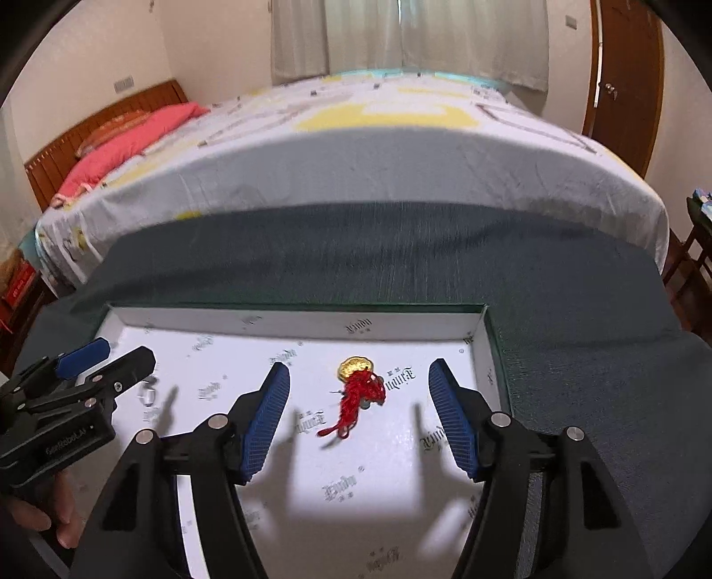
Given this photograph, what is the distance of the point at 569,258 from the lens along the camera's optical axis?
231mm

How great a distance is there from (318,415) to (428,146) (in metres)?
0.30

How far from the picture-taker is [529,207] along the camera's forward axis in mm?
286

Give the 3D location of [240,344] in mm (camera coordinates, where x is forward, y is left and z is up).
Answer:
(184, 87, -33)

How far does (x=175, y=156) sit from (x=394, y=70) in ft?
4.46

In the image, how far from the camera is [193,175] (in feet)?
1.14

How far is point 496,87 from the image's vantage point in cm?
107.5

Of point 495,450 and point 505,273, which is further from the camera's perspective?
point 505,273

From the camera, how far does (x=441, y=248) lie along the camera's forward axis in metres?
0.25

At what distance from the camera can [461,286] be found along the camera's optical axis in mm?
219

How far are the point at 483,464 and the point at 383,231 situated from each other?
244mm

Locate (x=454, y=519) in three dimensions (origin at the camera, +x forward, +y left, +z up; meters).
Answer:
(0.101, -0.049, -0.115)

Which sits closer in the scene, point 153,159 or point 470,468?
point 470,468

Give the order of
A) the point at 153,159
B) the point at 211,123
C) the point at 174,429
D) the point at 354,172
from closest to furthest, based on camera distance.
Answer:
the point at 174,429
the point at 354,172
the point at 153,159
the point at 211,123

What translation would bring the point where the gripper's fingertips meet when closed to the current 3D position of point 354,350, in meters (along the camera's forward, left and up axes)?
(0.045, 0.004, 0.003)

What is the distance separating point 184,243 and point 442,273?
0.33m

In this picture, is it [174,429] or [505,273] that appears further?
[505,273]

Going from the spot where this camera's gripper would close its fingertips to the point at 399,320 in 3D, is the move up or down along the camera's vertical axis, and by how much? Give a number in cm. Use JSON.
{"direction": "up", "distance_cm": 2.4}

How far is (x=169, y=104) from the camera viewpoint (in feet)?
4.00

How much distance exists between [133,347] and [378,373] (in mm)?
226

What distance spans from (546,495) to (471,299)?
17.0 centimetres

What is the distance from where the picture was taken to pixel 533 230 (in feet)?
0.87

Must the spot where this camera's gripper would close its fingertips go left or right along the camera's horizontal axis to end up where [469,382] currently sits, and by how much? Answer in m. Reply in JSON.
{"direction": "right", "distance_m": 0.066}

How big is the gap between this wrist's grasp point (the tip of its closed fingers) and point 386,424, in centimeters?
3.9

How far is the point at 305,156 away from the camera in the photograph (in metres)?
0.31

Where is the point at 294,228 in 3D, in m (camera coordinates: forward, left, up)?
(0.295, 0.073, 0.079)

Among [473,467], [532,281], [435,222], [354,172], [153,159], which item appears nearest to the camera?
[473,467]
